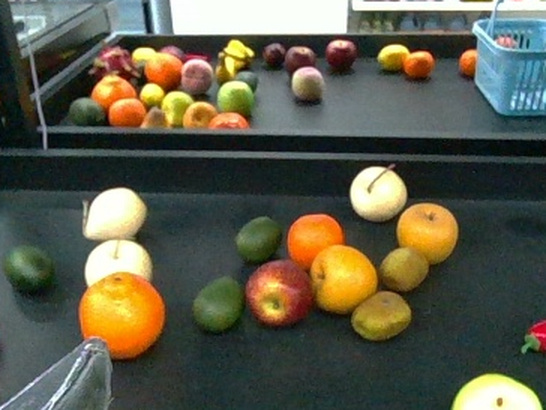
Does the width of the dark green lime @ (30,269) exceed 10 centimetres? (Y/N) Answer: N
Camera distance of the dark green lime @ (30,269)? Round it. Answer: ~77 centimetres
